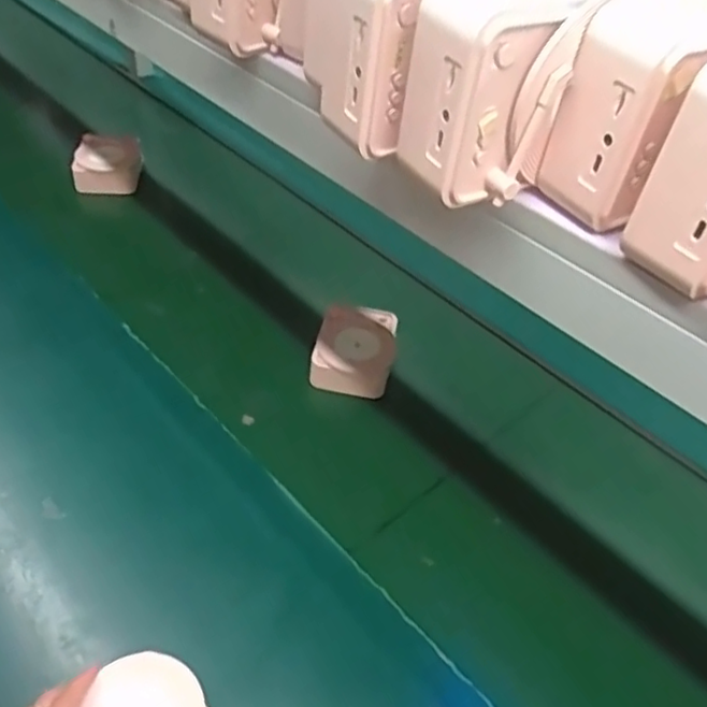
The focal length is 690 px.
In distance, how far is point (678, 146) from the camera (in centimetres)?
28.1

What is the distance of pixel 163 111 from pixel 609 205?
1.361 metres

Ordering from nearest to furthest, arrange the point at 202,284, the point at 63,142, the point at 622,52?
the point at 622,52
the point at 202,284
the point at 63,142

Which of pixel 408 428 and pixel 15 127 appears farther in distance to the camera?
pixel 15 127

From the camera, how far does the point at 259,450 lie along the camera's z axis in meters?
0.803

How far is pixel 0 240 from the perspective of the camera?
1136 millimetres

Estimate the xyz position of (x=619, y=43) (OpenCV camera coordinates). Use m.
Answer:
(0.114, -0.133, 0.294)

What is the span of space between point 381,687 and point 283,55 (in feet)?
1.726

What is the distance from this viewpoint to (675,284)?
30.7 cm

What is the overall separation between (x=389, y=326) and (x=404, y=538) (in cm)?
29.2

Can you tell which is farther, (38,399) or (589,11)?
(38,399)

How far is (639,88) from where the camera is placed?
291 mm

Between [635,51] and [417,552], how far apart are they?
60.1 cm

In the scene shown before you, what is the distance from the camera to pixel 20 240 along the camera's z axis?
1144mm

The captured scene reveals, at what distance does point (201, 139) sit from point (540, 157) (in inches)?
46.56

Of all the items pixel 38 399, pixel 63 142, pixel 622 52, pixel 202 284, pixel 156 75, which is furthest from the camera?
pixel 156 75

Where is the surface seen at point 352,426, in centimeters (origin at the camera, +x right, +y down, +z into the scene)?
(-0.1, 9.0, 85.0)

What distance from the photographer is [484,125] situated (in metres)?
0.319

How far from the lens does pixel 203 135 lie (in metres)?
1.397

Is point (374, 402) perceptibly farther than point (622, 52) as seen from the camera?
Yes

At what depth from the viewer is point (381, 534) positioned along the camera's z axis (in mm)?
757

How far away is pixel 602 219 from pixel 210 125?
119.1cm

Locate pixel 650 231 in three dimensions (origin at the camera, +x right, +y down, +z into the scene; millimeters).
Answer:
(133, -54, 306)
